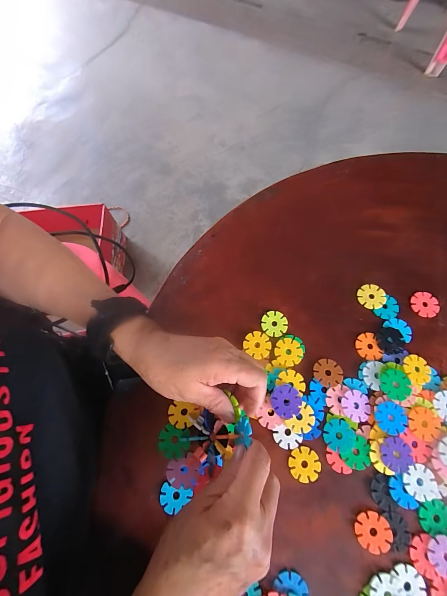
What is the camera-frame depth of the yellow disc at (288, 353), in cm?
30.1
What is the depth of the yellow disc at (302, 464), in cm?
26.5
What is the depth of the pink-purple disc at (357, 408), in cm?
27.8
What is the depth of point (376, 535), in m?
0.24
